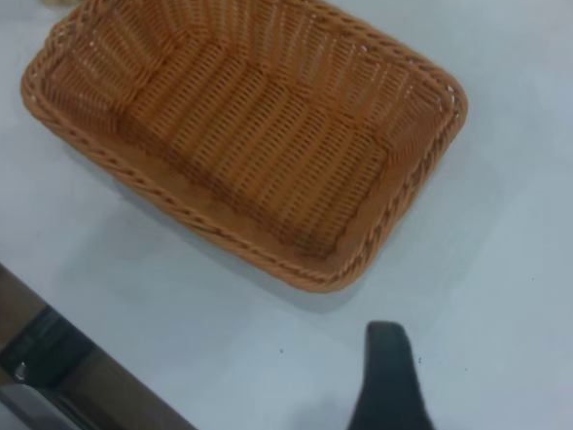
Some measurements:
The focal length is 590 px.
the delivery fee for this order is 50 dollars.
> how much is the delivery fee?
the delivery fee is 50 dollars.
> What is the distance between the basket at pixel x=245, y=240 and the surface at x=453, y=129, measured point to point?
Around 6.7 in
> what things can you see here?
a brown woven basket, a pale tabletop, dark gripper parts
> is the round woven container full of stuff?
it's rectangular, and it's empty
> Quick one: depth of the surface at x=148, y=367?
Around 18.5 in
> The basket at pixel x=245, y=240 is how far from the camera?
Around 16.2 in
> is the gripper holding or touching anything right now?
no, it doesn't look like it's holding anything.
